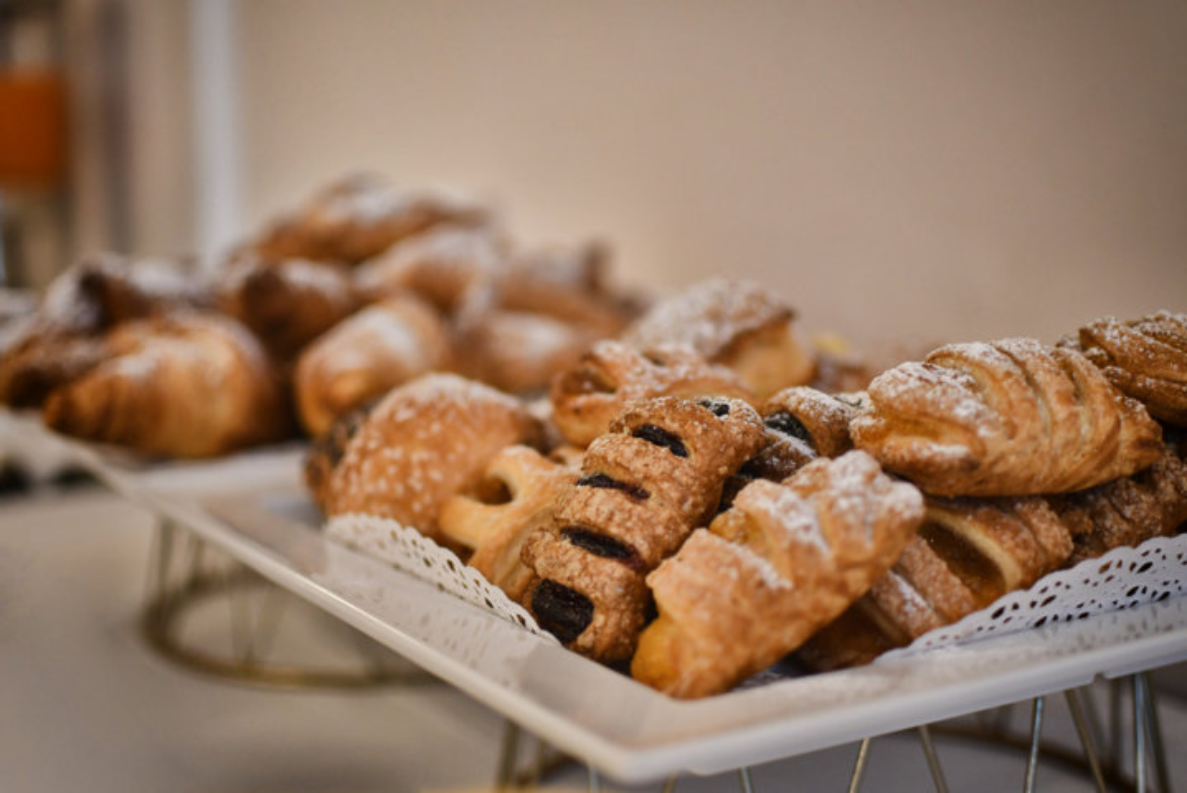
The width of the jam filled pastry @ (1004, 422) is 5.2 cm.
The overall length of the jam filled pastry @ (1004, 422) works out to 10.0 cm.
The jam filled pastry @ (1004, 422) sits 52.4 cm from the camera.
